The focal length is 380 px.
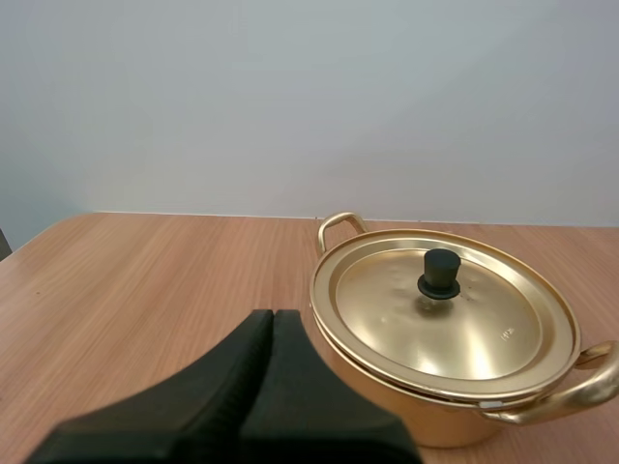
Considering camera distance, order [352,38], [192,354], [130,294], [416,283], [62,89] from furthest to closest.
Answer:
[62,89] > [352,38] > [130,294] > [192,354] > [416,283]

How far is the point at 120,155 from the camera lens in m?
0.466

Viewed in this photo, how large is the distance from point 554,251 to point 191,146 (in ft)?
1.480

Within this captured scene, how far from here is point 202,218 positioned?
498mm

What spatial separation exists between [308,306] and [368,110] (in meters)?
0.235

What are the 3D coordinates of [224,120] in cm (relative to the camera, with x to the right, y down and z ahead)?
(-10.7, -13.0, 44.1)

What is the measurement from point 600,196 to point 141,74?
1.888 ft

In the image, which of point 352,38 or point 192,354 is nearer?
point 192,354

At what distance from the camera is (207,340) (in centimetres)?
30.8

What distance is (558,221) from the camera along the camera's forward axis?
0.494 m

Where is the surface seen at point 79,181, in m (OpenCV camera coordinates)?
(-0.308, -0.065, 0.485)

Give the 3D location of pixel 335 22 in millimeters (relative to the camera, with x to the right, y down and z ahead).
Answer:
(19, -216, 387)

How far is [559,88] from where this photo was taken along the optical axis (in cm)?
41.3

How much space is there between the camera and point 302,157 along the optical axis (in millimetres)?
462

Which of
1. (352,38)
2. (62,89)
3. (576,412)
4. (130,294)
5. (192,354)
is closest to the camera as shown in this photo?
(576,412)

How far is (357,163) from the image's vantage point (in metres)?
0.464

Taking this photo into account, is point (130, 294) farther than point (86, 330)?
Yes

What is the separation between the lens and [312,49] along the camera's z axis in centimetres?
40.0

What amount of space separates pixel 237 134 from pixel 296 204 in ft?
0.375

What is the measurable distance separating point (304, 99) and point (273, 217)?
0.159 meters

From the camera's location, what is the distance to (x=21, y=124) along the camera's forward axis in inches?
17.67

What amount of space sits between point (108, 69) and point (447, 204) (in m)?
0.433
